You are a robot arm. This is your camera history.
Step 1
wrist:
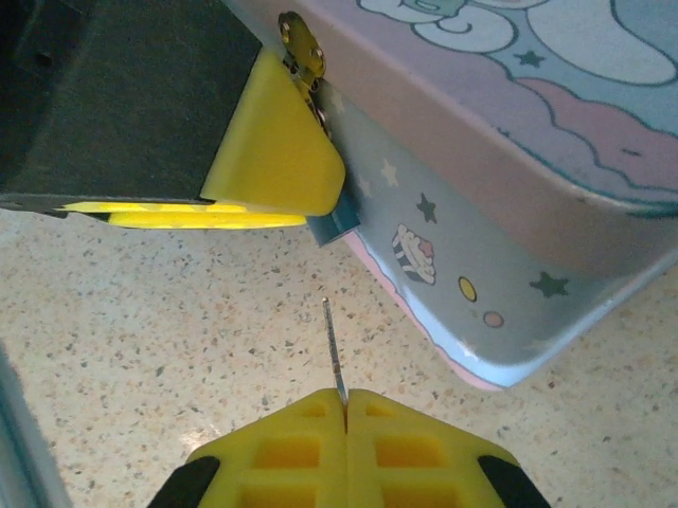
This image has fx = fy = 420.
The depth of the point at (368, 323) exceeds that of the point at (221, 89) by 9 centimeters.
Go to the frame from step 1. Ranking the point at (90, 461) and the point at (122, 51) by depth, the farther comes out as the point at (90, 461).
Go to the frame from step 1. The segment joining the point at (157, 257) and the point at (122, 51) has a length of 17 centimeters.
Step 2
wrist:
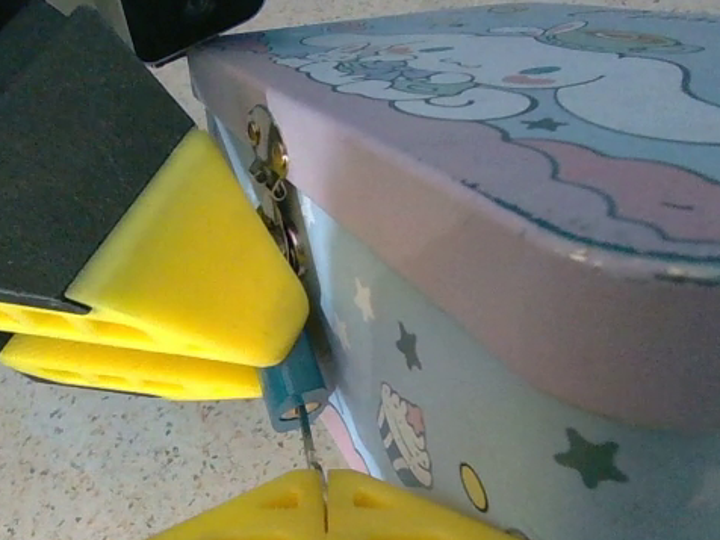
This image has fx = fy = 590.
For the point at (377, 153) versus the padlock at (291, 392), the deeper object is the padlock at (291, 392).
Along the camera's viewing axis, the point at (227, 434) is 22 centimeters out.
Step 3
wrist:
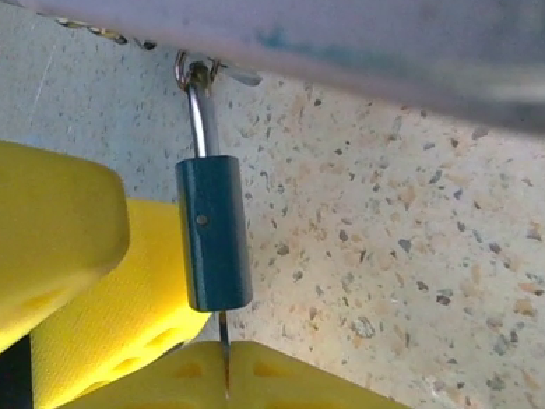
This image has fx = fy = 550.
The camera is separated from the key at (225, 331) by 9 centimeters.
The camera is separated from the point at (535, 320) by 9 centimeters.
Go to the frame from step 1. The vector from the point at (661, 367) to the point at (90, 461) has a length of 23 centimeters.
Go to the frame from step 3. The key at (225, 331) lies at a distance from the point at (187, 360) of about 1 centimeter.
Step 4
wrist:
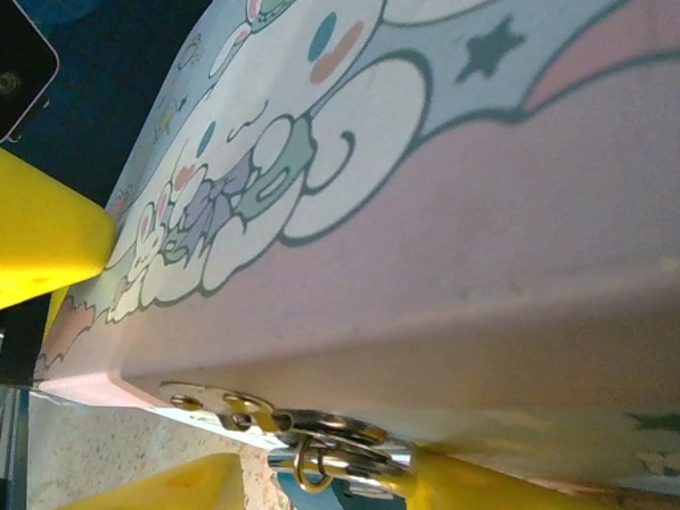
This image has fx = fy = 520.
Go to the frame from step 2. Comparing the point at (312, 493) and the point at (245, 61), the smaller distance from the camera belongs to the point at (312, 493).
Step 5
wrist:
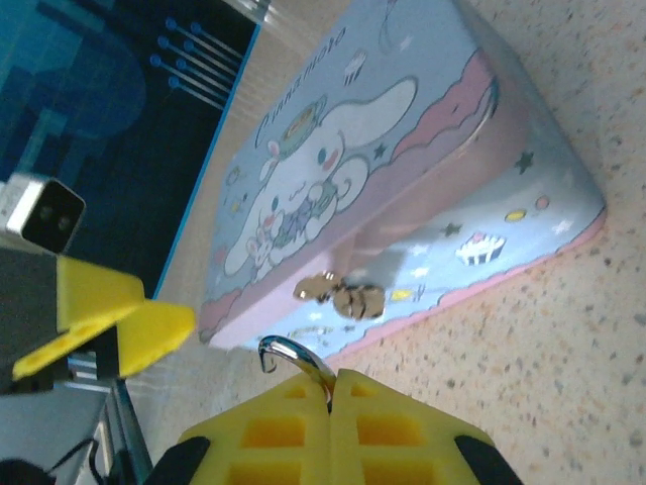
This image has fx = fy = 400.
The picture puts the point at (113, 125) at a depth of 66 centimeters.
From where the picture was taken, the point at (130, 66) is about 66 centimeters away.
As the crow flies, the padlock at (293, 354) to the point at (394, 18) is 13 centimeters.
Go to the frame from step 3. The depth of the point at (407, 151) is 11 centimeters.
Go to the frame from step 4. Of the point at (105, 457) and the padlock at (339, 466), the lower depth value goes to the padlock at (339, 466).
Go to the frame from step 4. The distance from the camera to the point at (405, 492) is 8 centimeters.
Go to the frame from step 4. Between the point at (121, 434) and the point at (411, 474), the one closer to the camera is the point at (411, 474).
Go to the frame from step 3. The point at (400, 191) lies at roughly 11 centimeters from the camera.
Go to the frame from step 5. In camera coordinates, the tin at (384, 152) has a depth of 12 centimeters.
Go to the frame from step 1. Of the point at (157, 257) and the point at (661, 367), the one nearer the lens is the point at (661, 367).
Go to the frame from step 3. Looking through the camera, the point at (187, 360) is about 8 centimeters away.
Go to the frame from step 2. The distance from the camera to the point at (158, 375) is 12 centimeters.
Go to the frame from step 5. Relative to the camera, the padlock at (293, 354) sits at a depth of 8 centimeters.
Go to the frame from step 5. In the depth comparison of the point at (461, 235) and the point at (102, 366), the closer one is the point at (461, 235).
